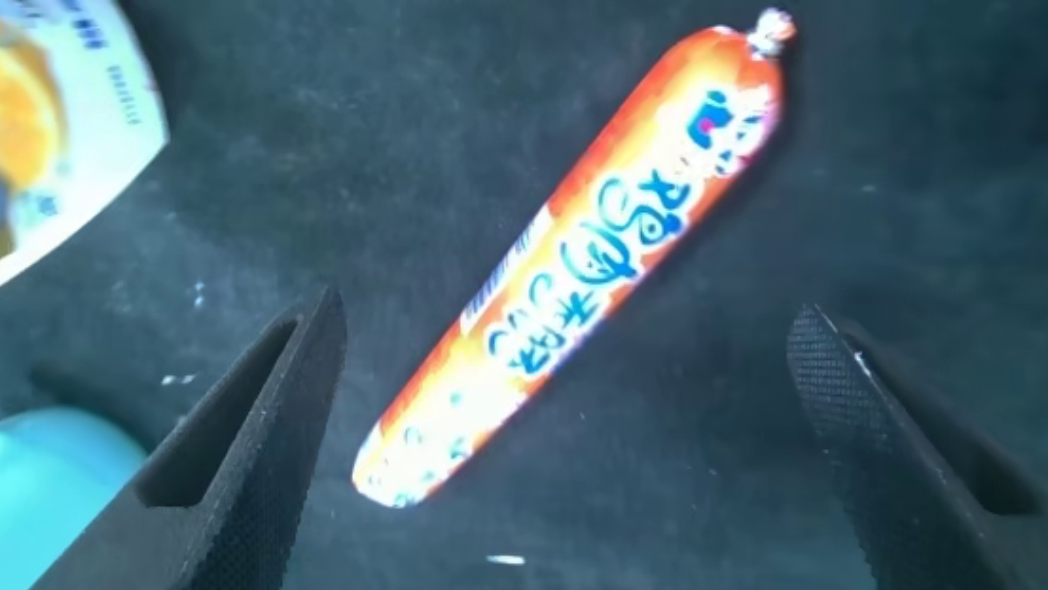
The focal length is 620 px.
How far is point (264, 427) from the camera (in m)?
0.098
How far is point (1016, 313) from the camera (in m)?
0.147
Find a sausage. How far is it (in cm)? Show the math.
Pixel: (573, 276)
Opposite edges: (533, 220), (627, 298)
Apparent size = √((627 − 533)² + (298 − 220)²) = 122 px
Real size ≈ 2.8 cm
Distance = focal length × real size ÷ apparent size = 620 × 2.8 ÷ 122 = 14.2 cm
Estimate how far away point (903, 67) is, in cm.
12.3
